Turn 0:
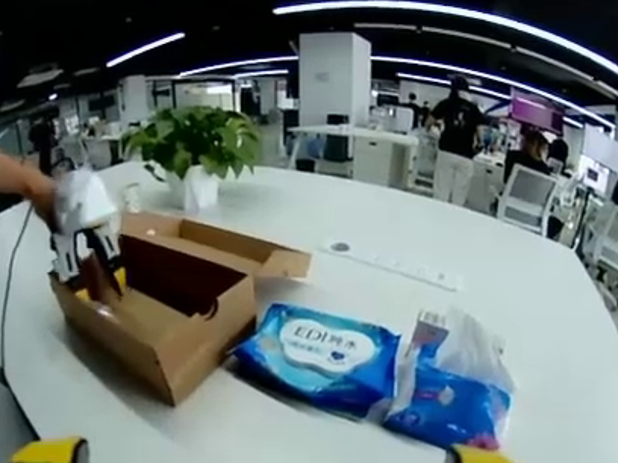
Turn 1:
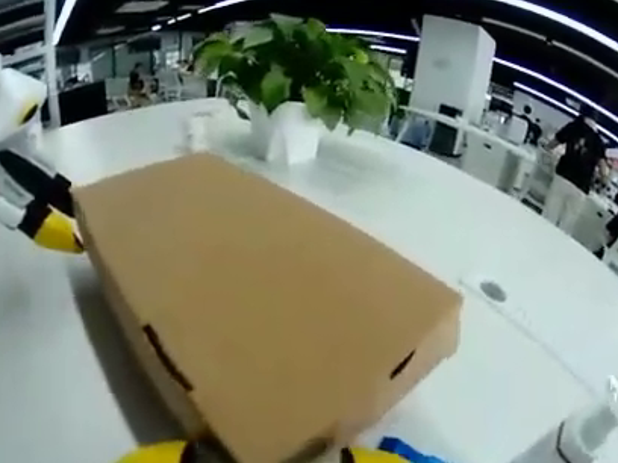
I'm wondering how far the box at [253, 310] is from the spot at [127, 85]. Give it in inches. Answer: 242.3 inches
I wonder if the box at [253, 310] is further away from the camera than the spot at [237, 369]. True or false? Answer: True
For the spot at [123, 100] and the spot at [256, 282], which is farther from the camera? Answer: The spot at [123, 100]
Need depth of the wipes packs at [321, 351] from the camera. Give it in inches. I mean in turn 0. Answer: 13.0 inches
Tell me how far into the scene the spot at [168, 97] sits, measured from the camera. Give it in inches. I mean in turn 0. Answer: 222.6 inches
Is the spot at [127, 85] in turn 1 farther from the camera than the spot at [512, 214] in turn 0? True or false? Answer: True
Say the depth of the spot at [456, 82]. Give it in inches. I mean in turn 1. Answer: 177.7 inches
